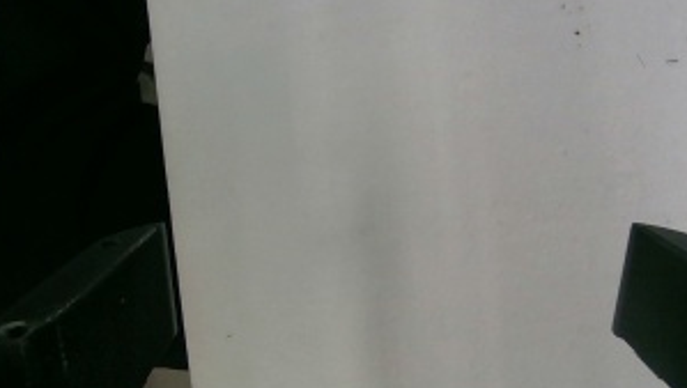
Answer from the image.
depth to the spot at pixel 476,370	208 millimetres
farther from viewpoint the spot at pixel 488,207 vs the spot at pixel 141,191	The spot at pixel 141,191
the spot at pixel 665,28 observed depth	214 millimetres
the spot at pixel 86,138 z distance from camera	342 millimetres
